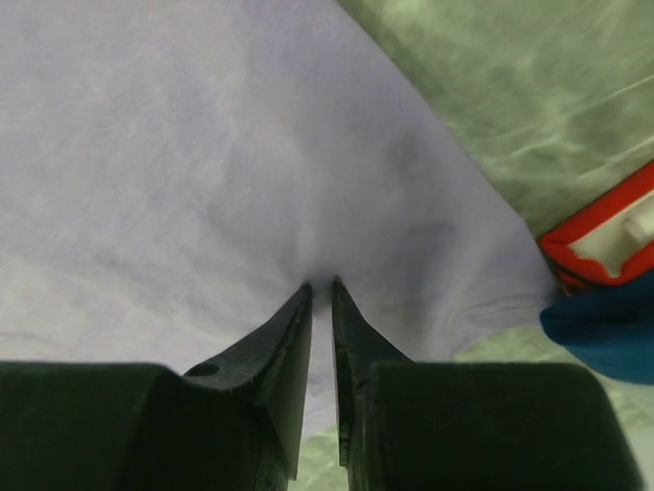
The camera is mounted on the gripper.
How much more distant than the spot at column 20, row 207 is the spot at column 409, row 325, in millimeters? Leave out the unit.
55
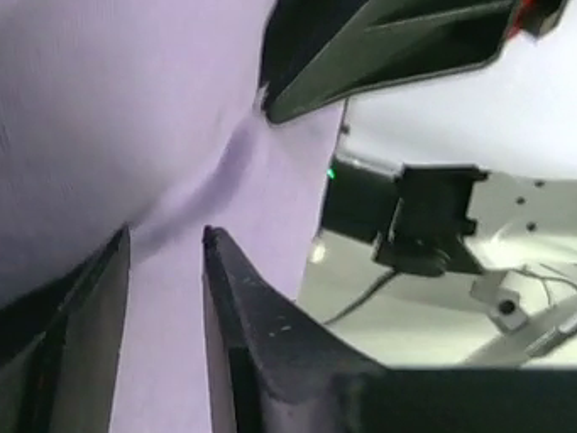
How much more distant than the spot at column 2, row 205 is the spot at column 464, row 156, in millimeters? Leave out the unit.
813
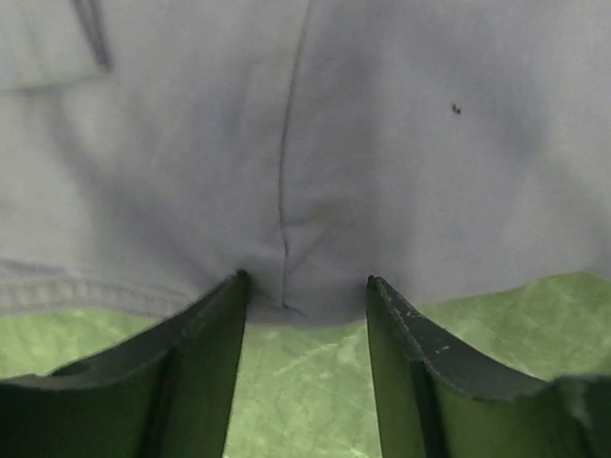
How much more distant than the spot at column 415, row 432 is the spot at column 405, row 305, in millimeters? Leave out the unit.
47
